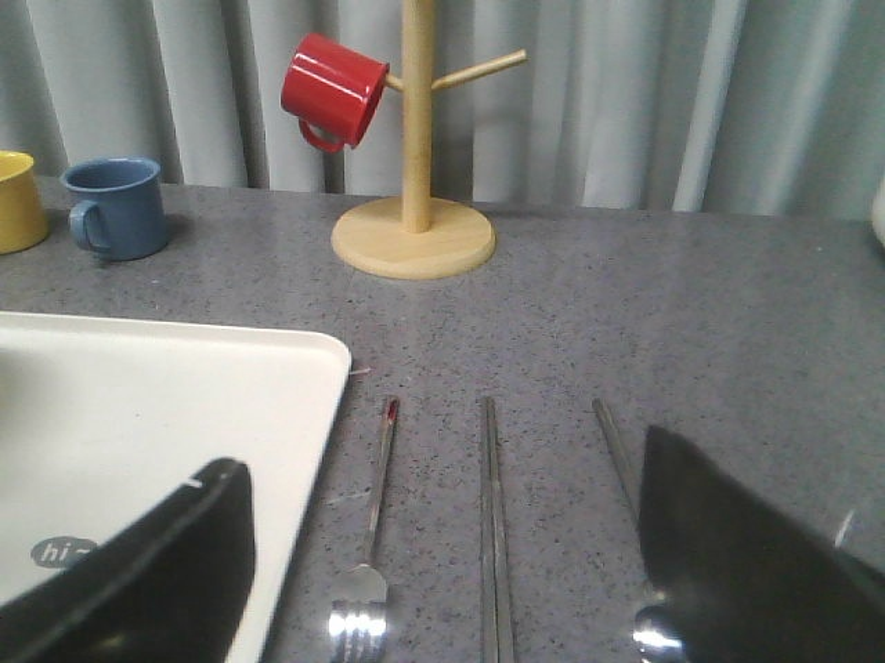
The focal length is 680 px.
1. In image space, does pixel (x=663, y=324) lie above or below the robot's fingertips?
above
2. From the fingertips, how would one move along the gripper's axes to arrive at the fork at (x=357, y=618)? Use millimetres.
left: 40, down: 164, forward: 142
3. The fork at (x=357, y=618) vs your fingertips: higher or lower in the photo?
lower
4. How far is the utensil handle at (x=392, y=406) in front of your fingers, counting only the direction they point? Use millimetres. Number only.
282
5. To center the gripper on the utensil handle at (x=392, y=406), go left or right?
left
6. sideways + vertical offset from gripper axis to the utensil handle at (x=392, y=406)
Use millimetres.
left: 34, down: 133
